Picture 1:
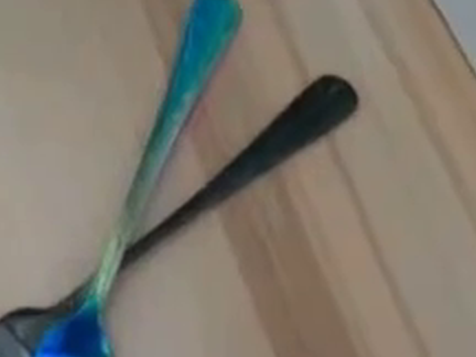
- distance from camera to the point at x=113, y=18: 28.5 centimetres
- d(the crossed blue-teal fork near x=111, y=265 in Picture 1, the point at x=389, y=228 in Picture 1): 10.1 centimetres
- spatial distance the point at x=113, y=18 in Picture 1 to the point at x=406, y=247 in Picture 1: 14.1 centimetres
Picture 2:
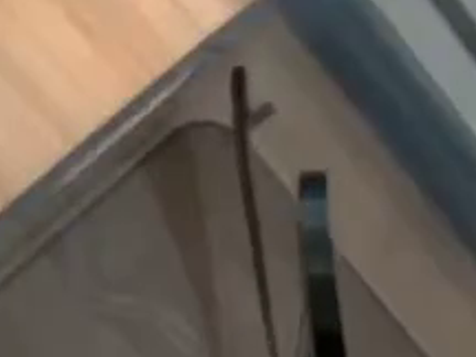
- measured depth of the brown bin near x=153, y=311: 23.2 centimetres
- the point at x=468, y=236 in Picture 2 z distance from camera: 29.4 centimetres
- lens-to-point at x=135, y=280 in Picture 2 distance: 23.2 centimetres
